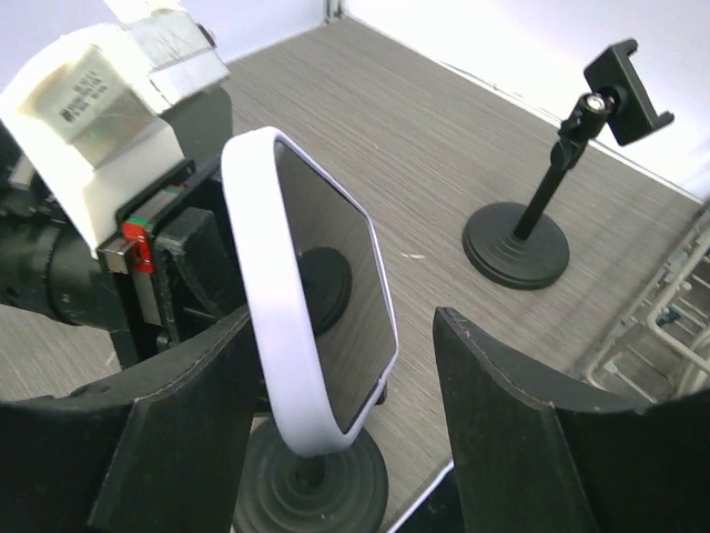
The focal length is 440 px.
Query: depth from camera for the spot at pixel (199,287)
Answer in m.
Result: 0.149 meters
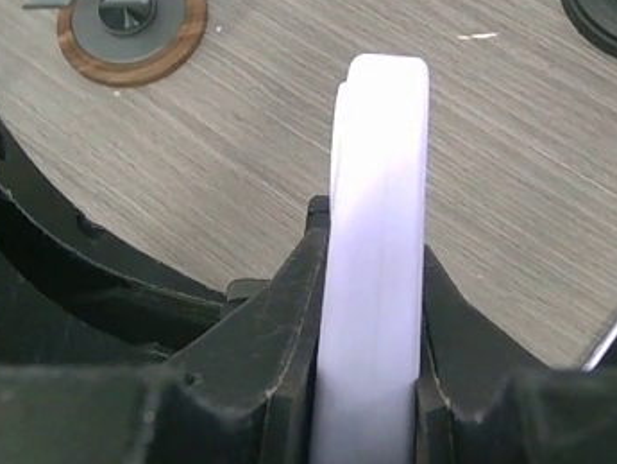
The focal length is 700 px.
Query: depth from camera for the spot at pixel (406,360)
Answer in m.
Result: 0.089 meters
